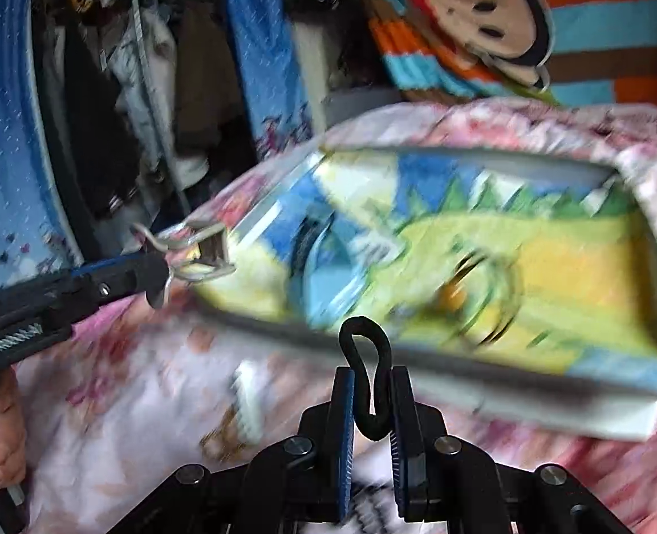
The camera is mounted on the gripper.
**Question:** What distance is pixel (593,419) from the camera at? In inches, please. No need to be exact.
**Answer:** 5

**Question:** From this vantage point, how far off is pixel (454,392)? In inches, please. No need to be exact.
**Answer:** 7

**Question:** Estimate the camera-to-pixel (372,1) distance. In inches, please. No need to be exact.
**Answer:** 41

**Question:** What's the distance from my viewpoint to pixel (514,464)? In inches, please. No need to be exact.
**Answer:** 5

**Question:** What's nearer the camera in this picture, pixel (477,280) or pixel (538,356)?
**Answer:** pixel (538,356)

